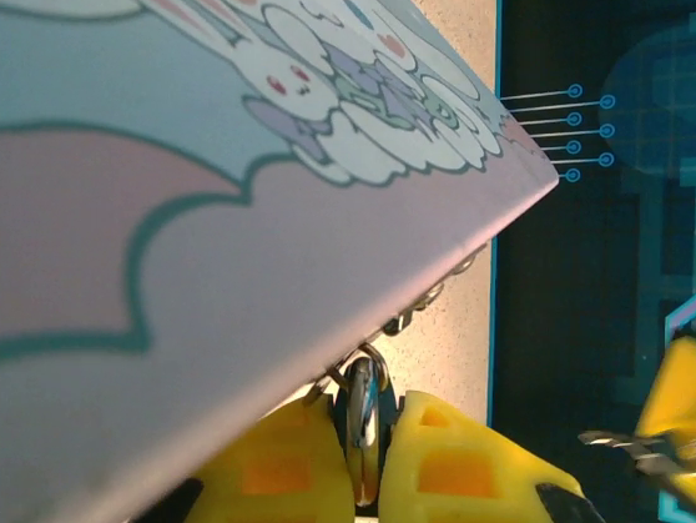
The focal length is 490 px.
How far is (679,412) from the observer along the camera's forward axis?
133 mm

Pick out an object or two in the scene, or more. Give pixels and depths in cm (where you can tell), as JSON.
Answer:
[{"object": "small chain", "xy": [432, 295]}, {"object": "pale cartoon-printed tin", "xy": [212, 200]}, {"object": "key", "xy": [621, 443]}, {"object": "padlock", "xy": [363, 435], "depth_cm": 7.3}]

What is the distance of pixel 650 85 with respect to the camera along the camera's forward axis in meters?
0.579

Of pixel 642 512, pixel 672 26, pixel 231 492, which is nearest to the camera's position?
pixel 231 492

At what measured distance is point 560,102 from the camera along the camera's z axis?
0.632 m

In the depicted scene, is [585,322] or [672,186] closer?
[672,186]

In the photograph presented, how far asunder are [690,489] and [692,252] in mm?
520

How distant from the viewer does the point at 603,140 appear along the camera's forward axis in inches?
23.97

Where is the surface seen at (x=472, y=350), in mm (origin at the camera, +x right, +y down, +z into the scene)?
(141, 101, 552)

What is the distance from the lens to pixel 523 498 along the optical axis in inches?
2.29

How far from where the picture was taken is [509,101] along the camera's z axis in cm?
66.5

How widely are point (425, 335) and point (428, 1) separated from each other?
28.6 centimetres

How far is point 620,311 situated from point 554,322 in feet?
0.270

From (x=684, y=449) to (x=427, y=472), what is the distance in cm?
11.4

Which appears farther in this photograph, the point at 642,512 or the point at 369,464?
the point at 642,512

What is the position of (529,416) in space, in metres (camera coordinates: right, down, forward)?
(0.253, 0.216, 0.675)

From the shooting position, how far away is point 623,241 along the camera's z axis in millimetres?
603

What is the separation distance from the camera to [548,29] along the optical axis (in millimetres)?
635
